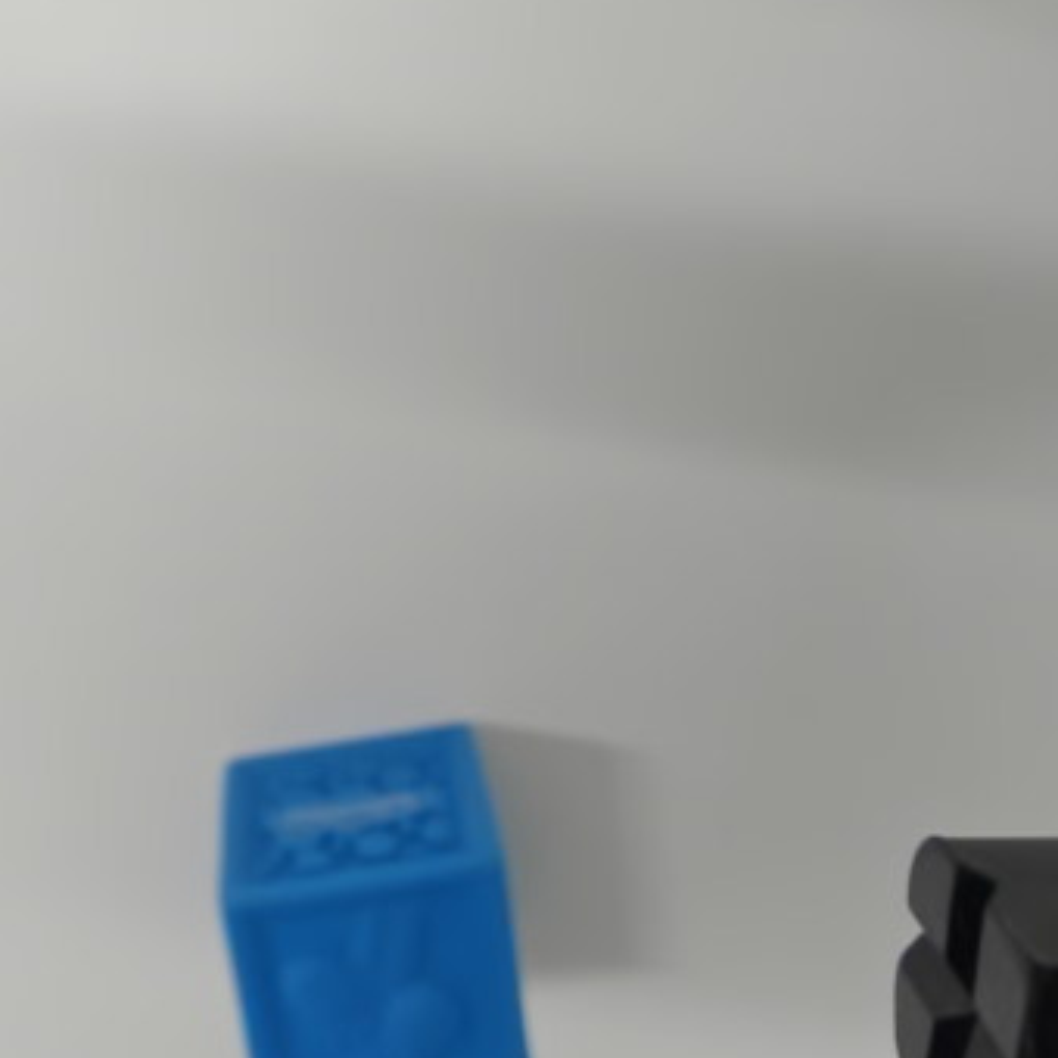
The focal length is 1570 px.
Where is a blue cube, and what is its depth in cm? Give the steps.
Pixel: (362, 854)
Opposite edges: (233, 952), (509, 910)
Span in pixels = sqrt((509 - 233)^2 + (952 - 910)^2) = 279 px
Actual span: about 5.1 cm
Distance = focal length * actual span / span in pixels = 1570 * 5.1 / 279 = 28.7 cm
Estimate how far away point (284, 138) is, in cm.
29.7
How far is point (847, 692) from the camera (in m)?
0.332
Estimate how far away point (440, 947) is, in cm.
28.6
